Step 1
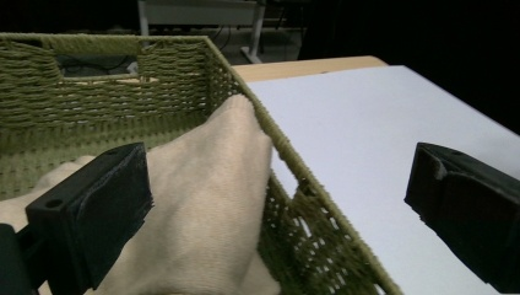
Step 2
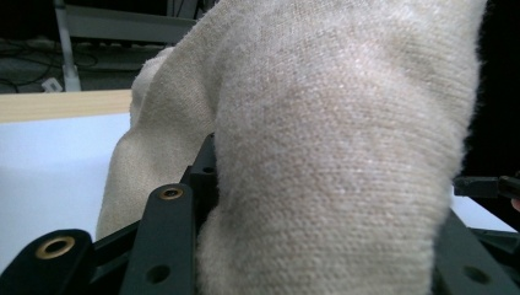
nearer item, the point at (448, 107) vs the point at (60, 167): The point at (448, 107).
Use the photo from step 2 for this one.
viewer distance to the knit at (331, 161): 0.054 metres.
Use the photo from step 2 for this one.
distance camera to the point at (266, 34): 0.078 metres.
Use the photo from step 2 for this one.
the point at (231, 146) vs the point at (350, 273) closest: The point at (350, 273).
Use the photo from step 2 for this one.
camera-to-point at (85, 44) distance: 1.729 metres.
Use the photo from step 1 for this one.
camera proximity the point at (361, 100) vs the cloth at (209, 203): The cloth at (209, 203).
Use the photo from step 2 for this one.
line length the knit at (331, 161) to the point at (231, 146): 0.028 metres.
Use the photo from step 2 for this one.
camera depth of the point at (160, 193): 0.081 metres.
